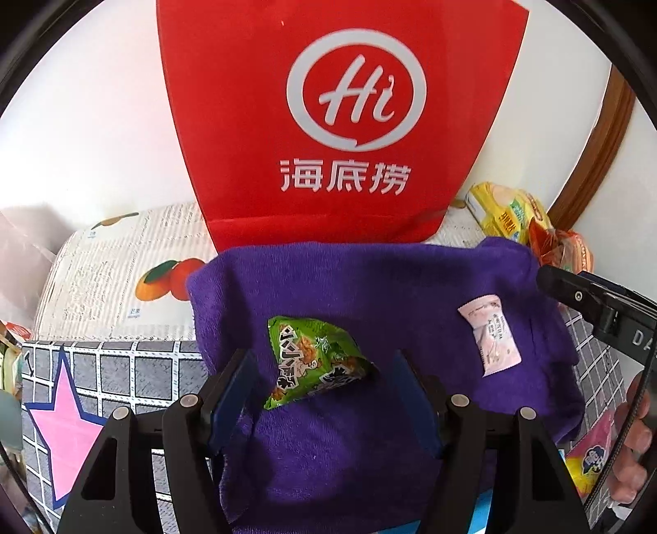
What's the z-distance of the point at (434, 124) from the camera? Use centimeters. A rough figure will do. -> 13cm
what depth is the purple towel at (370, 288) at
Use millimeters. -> 209mm
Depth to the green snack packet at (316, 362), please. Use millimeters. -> 141mm
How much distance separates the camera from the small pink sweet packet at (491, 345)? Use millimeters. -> 182mm
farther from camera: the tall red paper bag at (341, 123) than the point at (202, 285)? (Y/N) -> N
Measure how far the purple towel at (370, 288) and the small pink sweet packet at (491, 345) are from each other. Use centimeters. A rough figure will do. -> 12cm
